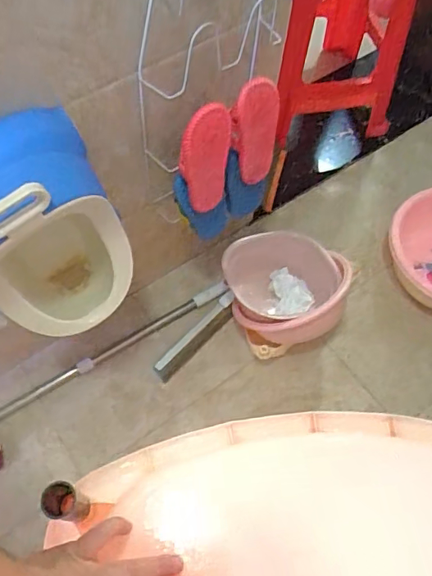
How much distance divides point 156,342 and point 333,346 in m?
0.384

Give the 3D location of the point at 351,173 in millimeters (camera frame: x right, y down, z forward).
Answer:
(321, -274, 1208)

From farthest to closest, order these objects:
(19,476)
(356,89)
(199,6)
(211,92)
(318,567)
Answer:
(356,89), (19,476), (211,92), (199,6), (318,567)

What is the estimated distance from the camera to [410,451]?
469mm

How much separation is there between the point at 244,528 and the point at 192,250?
0.794 m

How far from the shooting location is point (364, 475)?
1.554 ft

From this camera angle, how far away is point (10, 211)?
1.847ft

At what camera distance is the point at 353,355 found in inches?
42.40

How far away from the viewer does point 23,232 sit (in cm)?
60.6

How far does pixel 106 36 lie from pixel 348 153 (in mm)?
827

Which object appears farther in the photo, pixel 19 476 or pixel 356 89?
pixel 356 89

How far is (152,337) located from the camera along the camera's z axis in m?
1.125

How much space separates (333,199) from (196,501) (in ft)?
2.890

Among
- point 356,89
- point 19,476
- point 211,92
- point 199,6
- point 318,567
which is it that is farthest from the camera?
point 356,89

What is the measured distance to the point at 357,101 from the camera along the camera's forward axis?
1166 millimetres

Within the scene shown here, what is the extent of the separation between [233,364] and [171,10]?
699 mm

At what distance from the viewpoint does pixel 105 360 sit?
1.105 m

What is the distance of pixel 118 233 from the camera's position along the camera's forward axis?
2.310 ft

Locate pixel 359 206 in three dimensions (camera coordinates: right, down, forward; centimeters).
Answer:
(33.1, -19.0, 117.5)

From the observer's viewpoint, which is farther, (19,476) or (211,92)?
(19,476)

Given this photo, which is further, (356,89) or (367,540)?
(356,89)

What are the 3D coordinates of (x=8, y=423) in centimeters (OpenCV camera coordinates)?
(-44.4, 28.9, 104.9)

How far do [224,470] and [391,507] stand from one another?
15.4cm
